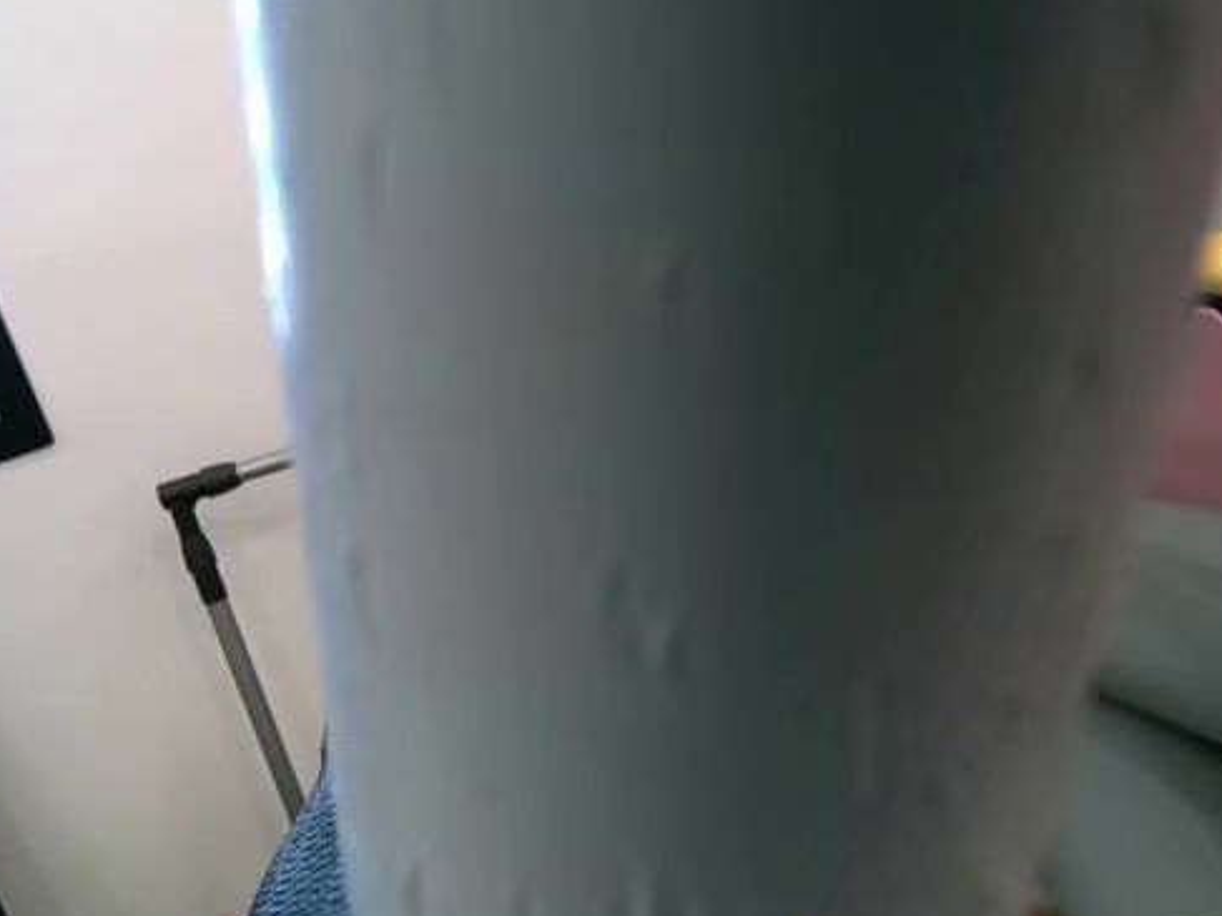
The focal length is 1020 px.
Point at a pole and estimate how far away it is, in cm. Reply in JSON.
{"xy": [733, 184], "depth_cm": 6.4}
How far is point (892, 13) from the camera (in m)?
0.053
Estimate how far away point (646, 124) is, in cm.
6.6
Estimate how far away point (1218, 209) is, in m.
0.061
